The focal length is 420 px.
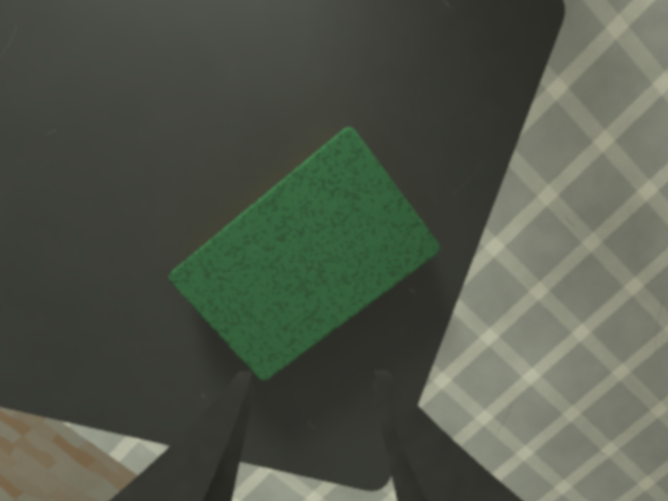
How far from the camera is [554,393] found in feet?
0.828

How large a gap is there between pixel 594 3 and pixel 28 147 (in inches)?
11.06

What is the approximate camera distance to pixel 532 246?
0.233 m

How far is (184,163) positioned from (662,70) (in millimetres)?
238

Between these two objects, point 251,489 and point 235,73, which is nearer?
point 235,73

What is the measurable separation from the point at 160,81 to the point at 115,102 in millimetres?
25

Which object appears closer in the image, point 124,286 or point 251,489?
point 124,286

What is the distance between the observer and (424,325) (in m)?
0.238

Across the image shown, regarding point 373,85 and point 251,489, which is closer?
point 373,85

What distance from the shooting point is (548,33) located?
0.692 ft

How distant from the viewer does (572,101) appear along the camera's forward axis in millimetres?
219

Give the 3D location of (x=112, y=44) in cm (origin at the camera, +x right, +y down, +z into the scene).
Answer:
(-10.5, -9.7, 19.9)

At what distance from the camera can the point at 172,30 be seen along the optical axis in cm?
20.0

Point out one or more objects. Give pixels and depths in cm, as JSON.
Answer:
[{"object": "sponge", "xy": [305, 255], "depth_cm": 19.8}]

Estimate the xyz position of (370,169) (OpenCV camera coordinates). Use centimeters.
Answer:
(1.6, -3.6, 19.2)

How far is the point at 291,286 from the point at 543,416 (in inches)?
6.87

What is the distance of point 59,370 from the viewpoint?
0.231 meters

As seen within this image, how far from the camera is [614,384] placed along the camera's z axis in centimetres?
25.3
